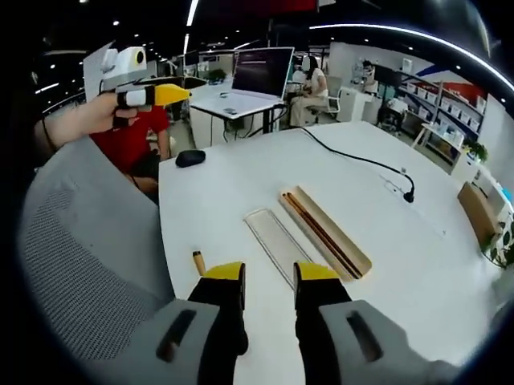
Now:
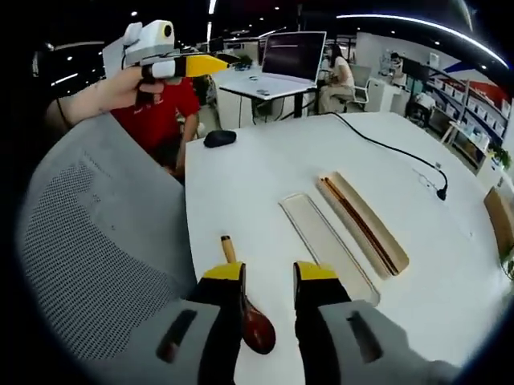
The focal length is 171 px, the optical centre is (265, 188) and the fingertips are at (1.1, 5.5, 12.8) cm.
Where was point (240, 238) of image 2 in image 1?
[210, 253]
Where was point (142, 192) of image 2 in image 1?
[120, 213]
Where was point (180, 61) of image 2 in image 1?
[150, 90]
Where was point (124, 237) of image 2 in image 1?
[104, 252]
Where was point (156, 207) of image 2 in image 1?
[132, 226]
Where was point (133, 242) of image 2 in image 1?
[113, 257]
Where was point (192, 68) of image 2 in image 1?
[160, 97]
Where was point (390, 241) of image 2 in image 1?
[352, 247]
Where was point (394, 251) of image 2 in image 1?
[357, 257]
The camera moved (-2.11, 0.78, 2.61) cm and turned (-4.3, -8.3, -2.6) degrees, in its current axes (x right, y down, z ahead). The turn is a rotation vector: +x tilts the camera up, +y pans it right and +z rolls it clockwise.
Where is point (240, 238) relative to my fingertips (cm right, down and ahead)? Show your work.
Same point in image 1: (210, 253)
Lens distortion: small
Without the rotation = (210, 253) rotated by (4.3, 8.3, 2.6) degrees = (235, 235)
Parallax in x = 235 - 240 = -5 px, too small to triangulate
Depth by eye ≈ 26.0 cm
Right of the camera ≈ -3.9 cm
Down from the camera ≈ 7.9 cm
From the fingertips = (right, down, depth) - fingertips = (-3.9, 7.9, 26.0) - (1.1, 5.5, 12.8) = (-5.0, 2.4, 13.2) cm
Between the fingers? no
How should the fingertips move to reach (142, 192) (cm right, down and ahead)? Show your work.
Same point in image 1: (120, 213)
Lens distortion: too large to triangulate
Depth by eye ≈ 22.3 cm
Right of the camera ≈ -19.8 cm
Down from the camera ≈ 0.7 cm
From the fingertips = (right, down, depth) - fingertips = (-19.8, 0.7, 22.3) - (1.1, 5.5, 12.8) = (-20.9, -4.8, 9.5) cm
Between the fingers? no
